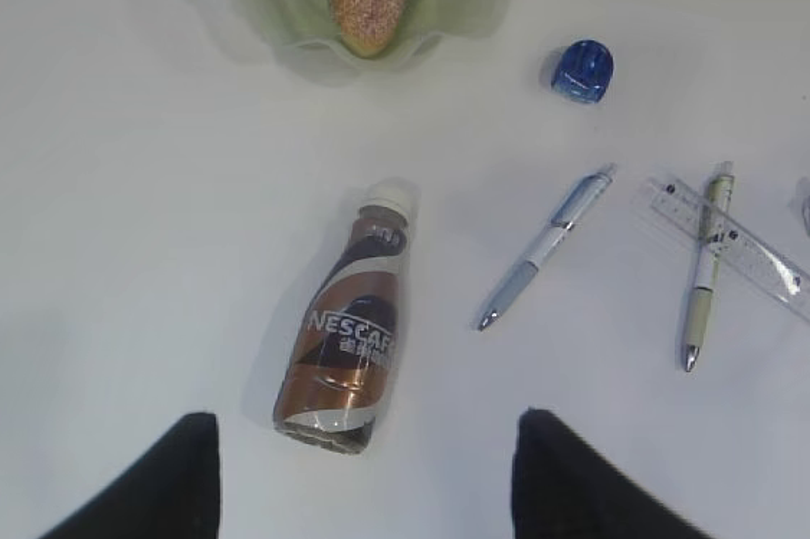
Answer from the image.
Which is more near to the fingers, the ruler at (674, 201) or the bottle at (334, 391)?
a: the ruler
b: the bottle
b
